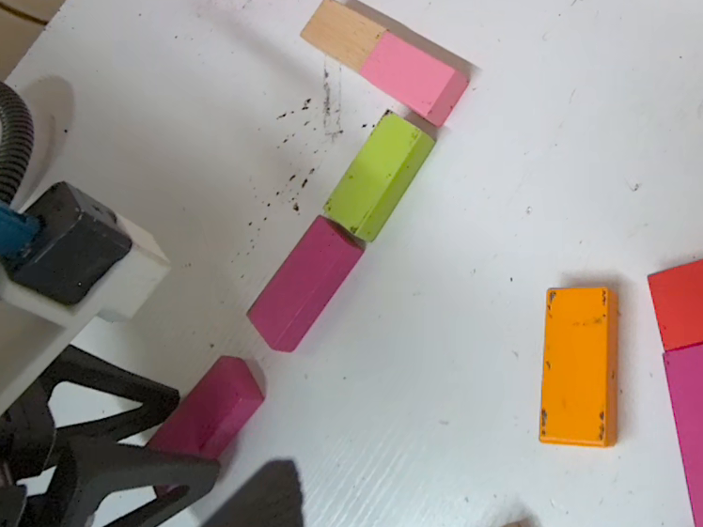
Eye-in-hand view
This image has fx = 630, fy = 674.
closer one (the point at <323, 313>, the point at <289, 23>):
the point at <323, 313>
closer one (the point at <141, 23>, the point at <544, 41>):
the point at <544, 41>
closer one (the point at <26, 71>, the point at <492, 426>):
the point at <492, 426>
spatial distance the point at <323, 313> to the point at <141, 23>:
296 mm
the point at <638, 494> distance from lens:
242 mm
